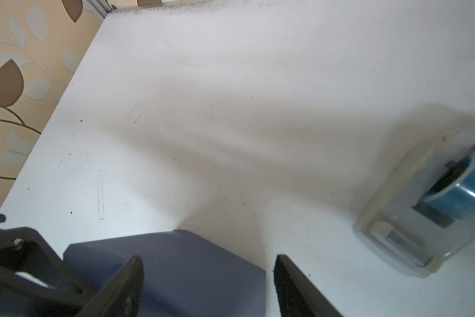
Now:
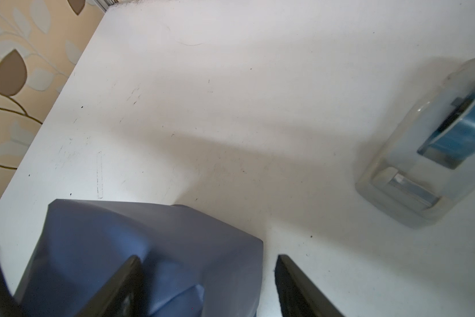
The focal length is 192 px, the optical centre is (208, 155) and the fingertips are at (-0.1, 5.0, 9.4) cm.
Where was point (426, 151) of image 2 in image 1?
[420, 207]
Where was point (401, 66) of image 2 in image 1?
[398, 109]
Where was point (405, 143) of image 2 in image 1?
[400, 198]
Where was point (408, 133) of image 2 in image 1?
[403, 189]
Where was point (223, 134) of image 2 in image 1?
[224, 163]
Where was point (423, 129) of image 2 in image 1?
[417, 186]
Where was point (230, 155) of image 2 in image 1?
[231, 186]
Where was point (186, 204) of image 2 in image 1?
[188, 229]
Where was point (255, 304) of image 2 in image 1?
out of view
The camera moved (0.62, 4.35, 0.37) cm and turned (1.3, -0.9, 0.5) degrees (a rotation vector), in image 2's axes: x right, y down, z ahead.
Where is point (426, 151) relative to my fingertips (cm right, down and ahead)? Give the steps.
In image 1: (420, 207)
Lens distortion: small
Without the rotation = (420, 207) rotated by (-1.3, 0.9, -0.5) degrees = (429, 211)
Parallax in y = 211 - 151 = 60 px
Pixels from centre = 211 - 155 = 56 px
Depth = (focal length * move down - pixels from centre * move ahead) / parallax = (192 * 4.35 - 56 * 0.37) / 60 = (835.2 - 20.72) / 60 = 814.48 / 60 = 13.6 cm
Right of the camera = (x - centre x) * depth / focal length = (426 - 208) * 13.6 / 192 = 15.4 cm
Down from the camera = (y - centre y) * depth / focal length = (151 - 155) * 13.6 / 192 = -0.3 cm
From the fingertips = (right, down, depth) - fingertips = (15.4, -0.3, 13.6) - (-0.1, 5.0, 9.4) = (15.5, -5.3, 4.2) cm
Between the fingers? no
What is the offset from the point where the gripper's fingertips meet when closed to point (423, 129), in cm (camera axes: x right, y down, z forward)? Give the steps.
In image 1: (417, 186)
Lens distortion: small
Without the rotation = (417, 186) rotated by (-1.3, 0.9, -0.5) degrees = (425, 189)
Parallax in y = 189 - 129 = 60 px
Pixels from centre = 189 - 155 = 34 px
Depth = (focal length * move down - pixels from centre * move ahead) / parallax = (192 * 4.35 - 34 * 0.37) / 60 = (835.2 - 12.58) / 60 = 822.62 / 60 = 13.7 cm
Right of the camera = (x - centre x) * depth / focal length = (423 - 208) * 13.7 / 192 = 15.3 cm
Down from the camera = (y - centre y) * depth / focal length = (129 - 155) * 13.7 / 192 = -1.9 cm
From the fingertips = (right, down, depth) - fingertips = (15.3, -1.9, 13.7) - (-0.1, 5.0, 9.4) = (15.4, -6.9, 4.3) cm
Between the fingers? no
